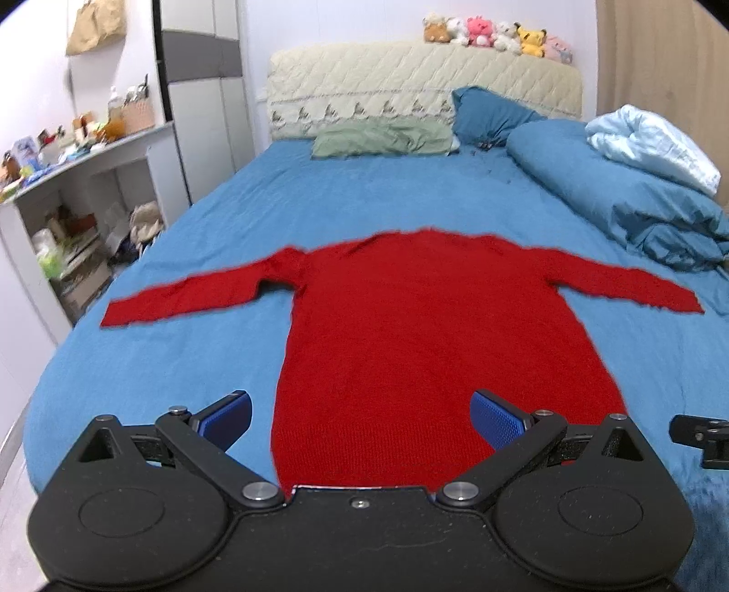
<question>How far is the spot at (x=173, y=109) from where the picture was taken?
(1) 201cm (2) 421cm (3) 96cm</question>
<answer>3</answer>
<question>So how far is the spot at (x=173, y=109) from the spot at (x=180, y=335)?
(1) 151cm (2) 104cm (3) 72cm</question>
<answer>2</answer>
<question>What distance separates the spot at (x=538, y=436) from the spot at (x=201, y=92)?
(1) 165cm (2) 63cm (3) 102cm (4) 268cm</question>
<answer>1</answer>
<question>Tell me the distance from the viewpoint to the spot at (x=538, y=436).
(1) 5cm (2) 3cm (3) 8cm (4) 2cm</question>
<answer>3</answer>
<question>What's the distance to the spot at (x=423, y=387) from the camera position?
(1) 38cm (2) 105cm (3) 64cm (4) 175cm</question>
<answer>1</answer>
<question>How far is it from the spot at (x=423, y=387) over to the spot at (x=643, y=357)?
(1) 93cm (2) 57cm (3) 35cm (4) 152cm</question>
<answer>3</answer>
